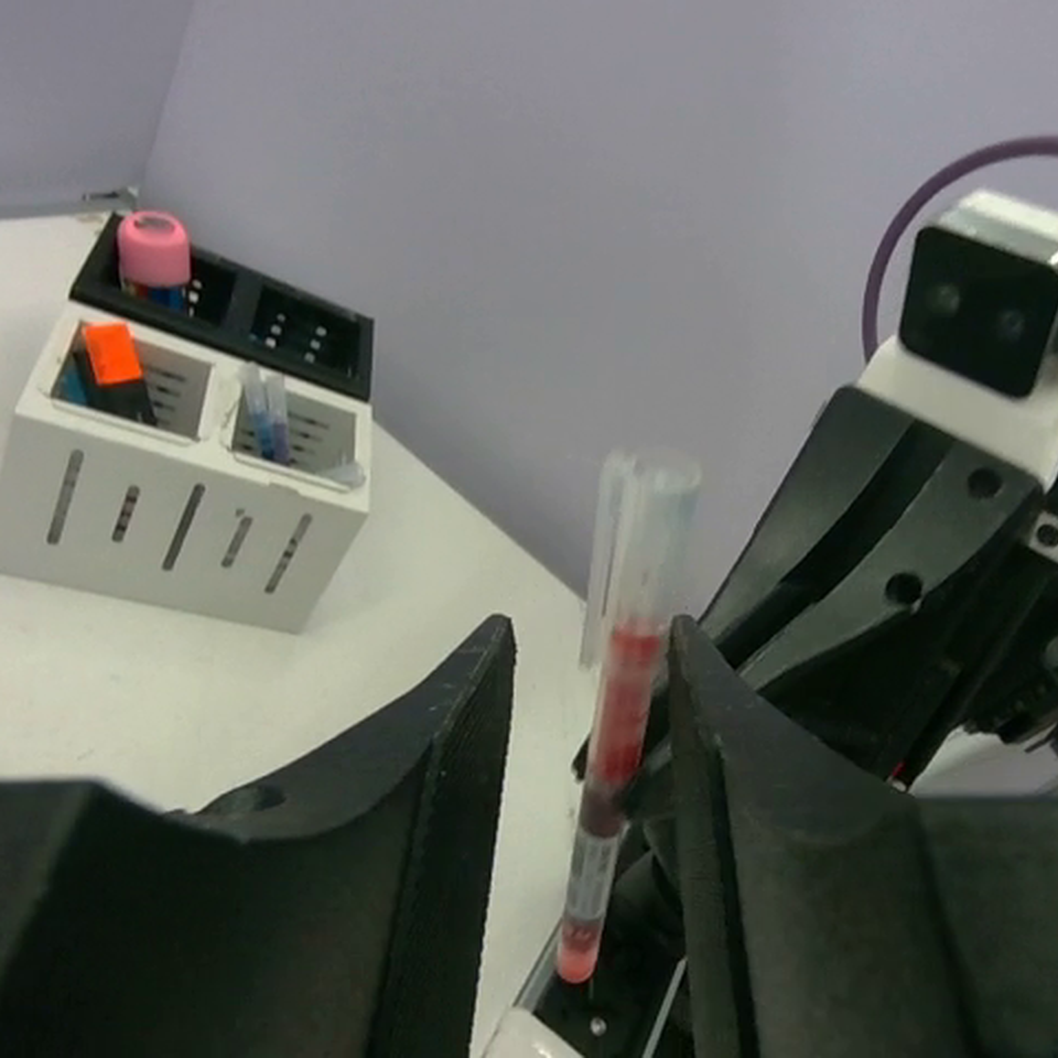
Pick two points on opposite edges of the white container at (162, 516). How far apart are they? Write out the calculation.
True span ≈ 16.2 cm
Opposite edges: (158, 602), (217, 353)
Span in pixels = √((217 - 158)² + (602 - 353)²) = 256 px
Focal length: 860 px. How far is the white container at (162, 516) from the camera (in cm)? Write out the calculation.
Depth = focal length × true span / span in pixels = 860 × 16.2 / 256 = 54.4 cm
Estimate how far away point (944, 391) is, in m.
0.231
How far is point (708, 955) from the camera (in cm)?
7.9
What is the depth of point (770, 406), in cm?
71.0
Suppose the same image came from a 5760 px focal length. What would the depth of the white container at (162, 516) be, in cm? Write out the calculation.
Depth = focal length × true span / span in pixels = 5760 × 16.2 / 256 = 364.5 cm
